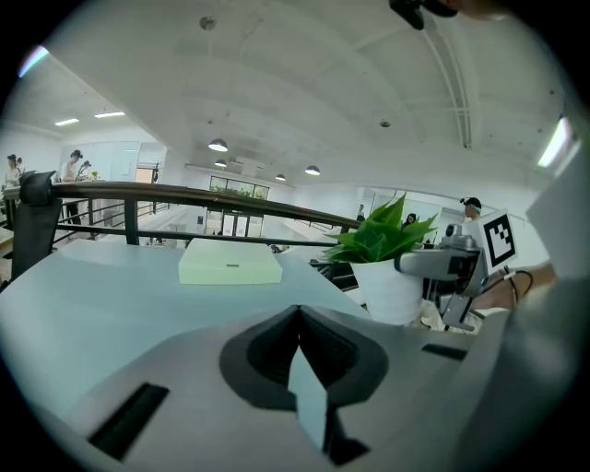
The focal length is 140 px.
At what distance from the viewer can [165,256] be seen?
1.380 feet

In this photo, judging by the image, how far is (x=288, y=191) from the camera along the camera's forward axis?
314.99 inches

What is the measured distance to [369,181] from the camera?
3841mm

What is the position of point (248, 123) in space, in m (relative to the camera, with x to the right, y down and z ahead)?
(-1.553, -3.808, 3.783)

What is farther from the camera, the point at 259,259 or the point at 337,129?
the point at 337,129

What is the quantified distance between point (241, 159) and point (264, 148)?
1120mm

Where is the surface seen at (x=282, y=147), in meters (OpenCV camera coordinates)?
(-0.508, -3.717, 5.190)

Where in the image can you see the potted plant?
(388, 286)

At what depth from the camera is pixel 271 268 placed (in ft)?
1.452

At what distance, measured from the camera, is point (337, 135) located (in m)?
3.720

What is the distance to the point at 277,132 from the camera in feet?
13.651

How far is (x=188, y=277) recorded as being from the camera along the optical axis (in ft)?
1.083

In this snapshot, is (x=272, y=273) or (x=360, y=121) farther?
(x=360, y=121)

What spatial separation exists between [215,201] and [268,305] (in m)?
0.526

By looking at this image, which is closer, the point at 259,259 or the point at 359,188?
the point at 259,259

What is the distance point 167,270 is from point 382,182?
15.165ft

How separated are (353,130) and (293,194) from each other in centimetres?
508.0

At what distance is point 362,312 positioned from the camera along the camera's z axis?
40.1 cm
